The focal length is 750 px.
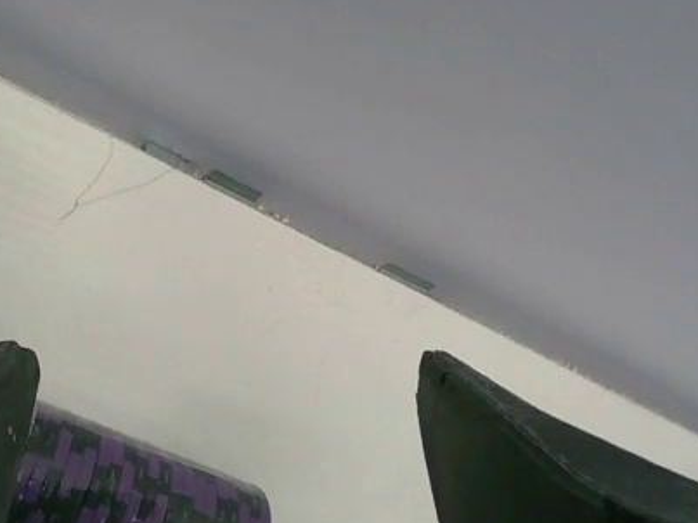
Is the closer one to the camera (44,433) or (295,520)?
(44,433)

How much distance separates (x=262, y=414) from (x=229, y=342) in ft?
0.083

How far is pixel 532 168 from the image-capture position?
0.251m

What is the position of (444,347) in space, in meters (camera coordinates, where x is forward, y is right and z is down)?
(0.292, 0.035, 0.033)

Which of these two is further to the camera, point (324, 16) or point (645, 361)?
point (645, 361)

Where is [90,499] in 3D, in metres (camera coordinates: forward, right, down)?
(0.162, -0.058, 0.054)

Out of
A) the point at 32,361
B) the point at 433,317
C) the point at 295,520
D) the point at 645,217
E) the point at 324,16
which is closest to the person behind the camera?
the point at 32,361

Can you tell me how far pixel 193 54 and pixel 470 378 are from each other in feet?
0.463

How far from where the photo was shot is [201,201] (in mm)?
245

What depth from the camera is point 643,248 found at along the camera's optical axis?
281mm

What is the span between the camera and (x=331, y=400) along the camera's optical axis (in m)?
0.253

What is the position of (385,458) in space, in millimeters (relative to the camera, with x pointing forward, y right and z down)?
(260, 12, 68)

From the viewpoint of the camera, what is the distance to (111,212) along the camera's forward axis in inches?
8.83

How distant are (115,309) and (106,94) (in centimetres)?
7.1

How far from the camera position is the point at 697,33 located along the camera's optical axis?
0.203 metres

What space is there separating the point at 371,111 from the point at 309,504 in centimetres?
12.5

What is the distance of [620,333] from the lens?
33.1cm

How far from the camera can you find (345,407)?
256 millimetres

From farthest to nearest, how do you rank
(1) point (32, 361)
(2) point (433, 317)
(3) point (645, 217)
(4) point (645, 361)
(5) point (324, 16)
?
1. (4) point (645, 361)
2. (2) point (433, 317)
3. (3) point (645, 217)
4. (5) point (324, 16)
5. (1) point (32, 361)

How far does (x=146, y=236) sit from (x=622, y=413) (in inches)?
8.96

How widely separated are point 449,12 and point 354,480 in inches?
5.81

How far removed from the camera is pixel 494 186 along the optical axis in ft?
0.851
